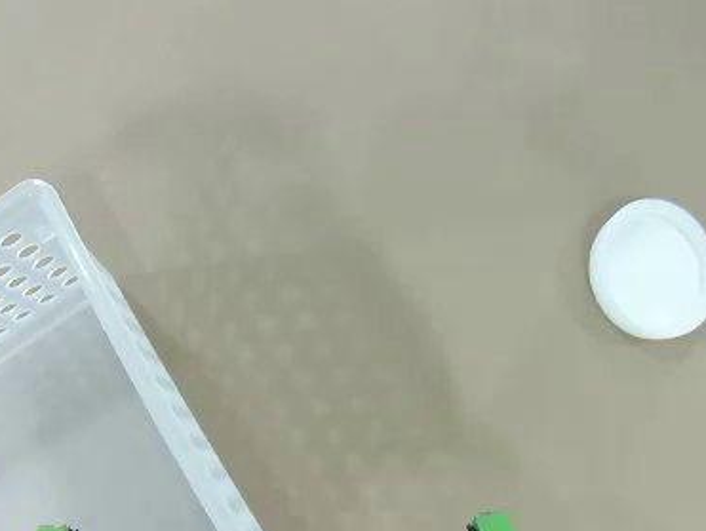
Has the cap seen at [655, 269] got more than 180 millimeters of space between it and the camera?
yes
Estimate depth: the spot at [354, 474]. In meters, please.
0.242 meters
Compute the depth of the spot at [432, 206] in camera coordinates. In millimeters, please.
266 millimeters
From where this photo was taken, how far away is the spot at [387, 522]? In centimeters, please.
23.9 centimeters
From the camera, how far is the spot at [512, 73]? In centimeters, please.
28.1 centimeters
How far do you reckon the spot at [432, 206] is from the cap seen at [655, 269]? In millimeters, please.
92 millimeters
